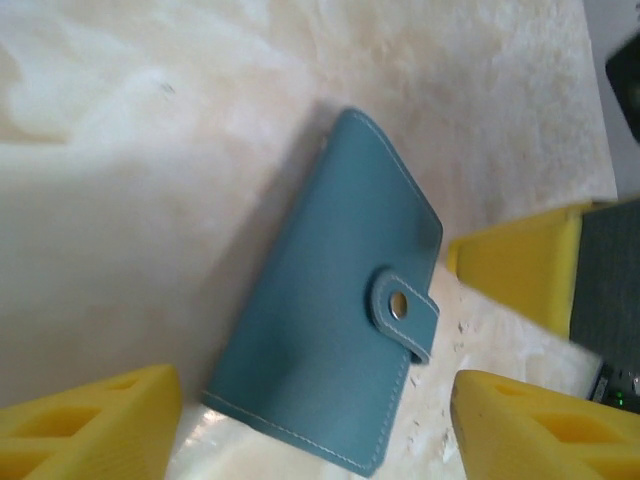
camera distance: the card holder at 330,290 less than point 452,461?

Yes.

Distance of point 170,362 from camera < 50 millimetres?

No.

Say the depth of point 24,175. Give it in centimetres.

Maybe 8.4 centimetres.

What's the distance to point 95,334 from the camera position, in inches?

Approximately 3.5 inches.

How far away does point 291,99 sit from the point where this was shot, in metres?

The camera is 0.137 metres from point 291,99.

